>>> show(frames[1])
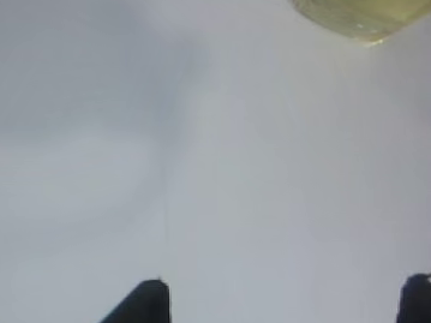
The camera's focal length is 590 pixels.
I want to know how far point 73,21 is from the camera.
0.287 m.
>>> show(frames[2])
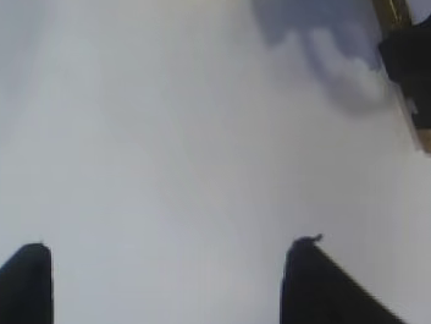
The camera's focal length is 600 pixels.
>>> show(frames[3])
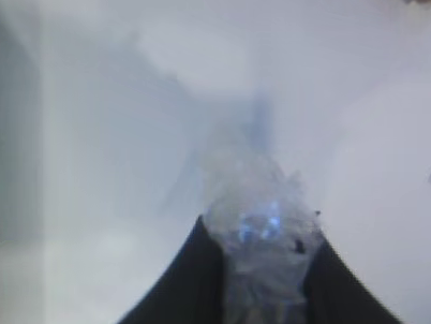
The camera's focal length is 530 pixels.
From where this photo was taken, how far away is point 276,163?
0.171 m.
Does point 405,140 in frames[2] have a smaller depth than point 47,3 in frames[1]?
No.
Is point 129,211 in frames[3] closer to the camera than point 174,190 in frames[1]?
Yes.
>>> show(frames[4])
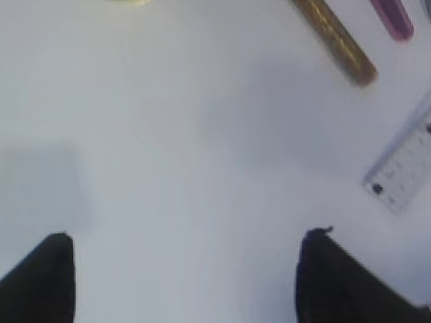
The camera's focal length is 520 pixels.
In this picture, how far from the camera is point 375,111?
0.325 m.
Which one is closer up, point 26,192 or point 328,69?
Point 26,192.
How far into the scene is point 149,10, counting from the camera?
0.303 m.
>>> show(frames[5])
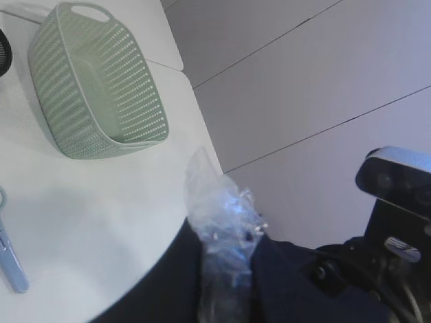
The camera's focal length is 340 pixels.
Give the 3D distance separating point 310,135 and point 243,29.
0.499 m.
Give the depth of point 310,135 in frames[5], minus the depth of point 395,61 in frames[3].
1.094 m.
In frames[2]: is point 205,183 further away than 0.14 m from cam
Yes.
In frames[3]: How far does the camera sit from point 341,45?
0.161 m.
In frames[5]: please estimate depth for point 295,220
1.308 m.
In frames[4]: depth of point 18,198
0.275 m.
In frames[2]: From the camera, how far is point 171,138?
0.295 m.
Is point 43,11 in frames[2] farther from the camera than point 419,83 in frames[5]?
No.
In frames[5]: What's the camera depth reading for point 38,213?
0.396 m.
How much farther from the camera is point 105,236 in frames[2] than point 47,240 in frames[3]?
0.121 m.
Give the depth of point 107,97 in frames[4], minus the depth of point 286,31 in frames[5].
-0.966 m.
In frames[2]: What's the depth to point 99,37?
0.280 m.
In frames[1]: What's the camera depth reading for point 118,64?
0.288 m.
